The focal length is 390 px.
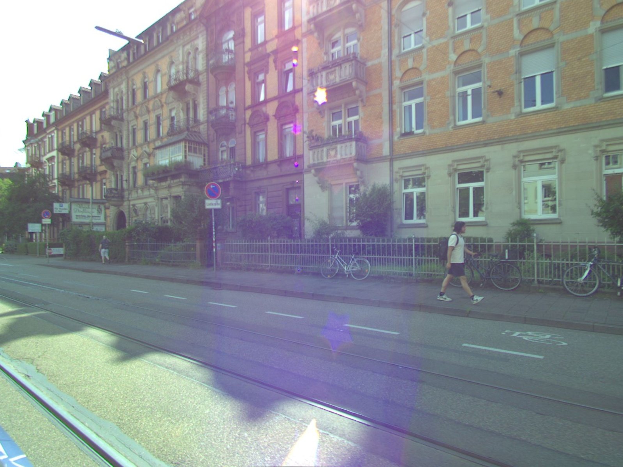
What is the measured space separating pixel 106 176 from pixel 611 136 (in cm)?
3975

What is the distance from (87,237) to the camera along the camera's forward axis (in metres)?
26.4

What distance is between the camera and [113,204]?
35.5 metres

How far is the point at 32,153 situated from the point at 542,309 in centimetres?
6553

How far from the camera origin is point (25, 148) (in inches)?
2191

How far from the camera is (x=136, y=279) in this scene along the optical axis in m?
16.6

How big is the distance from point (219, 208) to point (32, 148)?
2178 inches

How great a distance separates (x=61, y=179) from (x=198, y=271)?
117 feet

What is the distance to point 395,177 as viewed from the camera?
18388mm

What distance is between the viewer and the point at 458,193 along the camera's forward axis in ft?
55.6

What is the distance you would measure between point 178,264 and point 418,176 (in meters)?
12.3

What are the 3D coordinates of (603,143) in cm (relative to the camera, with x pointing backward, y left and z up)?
(-1362, -986, 295)

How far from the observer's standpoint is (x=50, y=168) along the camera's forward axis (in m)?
49.0

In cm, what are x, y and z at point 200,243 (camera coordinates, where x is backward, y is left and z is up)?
(-1811, 523, -48)

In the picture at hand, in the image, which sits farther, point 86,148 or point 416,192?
point 86,148

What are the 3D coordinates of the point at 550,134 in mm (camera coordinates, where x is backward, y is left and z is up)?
(-14435, -8629, 3484)

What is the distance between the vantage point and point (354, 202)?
18.6 m

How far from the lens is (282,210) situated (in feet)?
75.1

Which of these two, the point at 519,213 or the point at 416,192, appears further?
the point at 416,192

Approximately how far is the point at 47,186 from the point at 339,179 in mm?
37895

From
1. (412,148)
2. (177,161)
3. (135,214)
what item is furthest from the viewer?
(135,214)

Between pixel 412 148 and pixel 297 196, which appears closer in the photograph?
pixel 412 148

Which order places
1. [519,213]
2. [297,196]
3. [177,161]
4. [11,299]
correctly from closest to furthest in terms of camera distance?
[11,299] → [519,213] → [297,196] → [177,161]
